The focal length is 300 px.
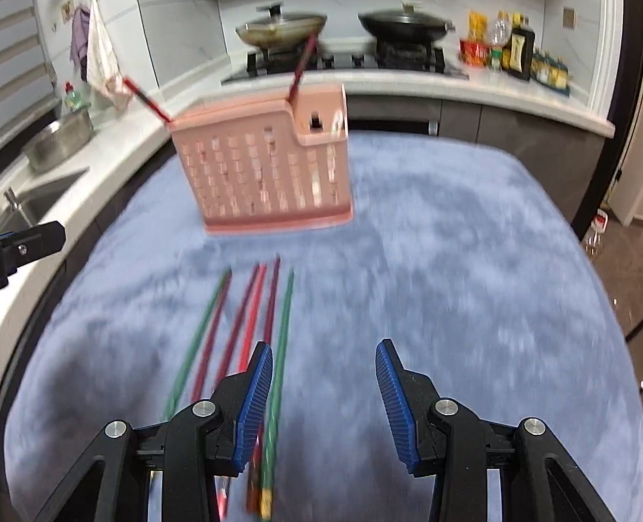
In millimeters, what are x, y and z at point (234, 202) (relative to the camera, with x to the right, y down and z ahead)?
(-97, -66, 330)

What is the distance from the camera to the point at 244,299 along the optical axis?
283 mm

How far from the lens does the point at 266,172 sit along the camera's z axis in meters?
0.30

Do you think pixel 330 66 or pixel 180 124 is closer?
pixel 180 124

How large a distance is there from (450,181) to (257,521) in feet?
1.43

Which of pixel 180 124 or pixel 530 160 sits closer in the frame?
pixel 180 124

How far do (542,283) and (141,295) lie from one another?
431 millimetres

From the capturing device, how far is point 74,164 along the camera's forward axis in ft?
1.84

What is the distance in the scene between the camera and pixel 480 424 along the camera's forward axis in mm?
64

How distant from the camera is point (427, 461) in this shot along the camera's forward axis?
0.06 meters

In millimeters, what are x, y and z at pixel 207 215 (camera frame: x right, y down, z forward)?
(-136, -56, 346)

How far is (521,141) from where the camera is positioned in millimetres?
734

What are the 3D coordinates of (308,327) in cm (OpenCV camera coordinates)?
(-1.1, 5.6, 25.6)

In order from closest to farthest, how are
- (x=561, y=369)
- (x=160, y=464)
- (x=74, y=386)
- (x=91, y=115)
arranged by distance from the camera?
(x=160, y=464), (x=561, y=369), (x=74, y=386), (x=91, y=115)

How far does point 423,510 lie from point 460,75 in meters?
0.98

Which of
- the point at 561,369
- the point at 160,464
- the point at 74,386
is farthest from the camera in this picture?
the point at 74,386

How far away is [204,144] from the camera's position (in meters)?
0.28

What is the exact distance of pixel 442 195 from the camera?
36.1cm

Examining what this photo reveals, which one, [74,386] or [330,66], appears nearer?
[74,386]

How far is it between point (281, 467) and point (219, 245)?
9.87 inches

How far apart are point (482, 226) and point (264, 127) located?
25.7 centimetres

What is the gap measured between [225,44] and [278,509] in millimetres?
1545

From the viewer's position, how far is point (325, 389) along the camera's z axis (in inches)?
8.51
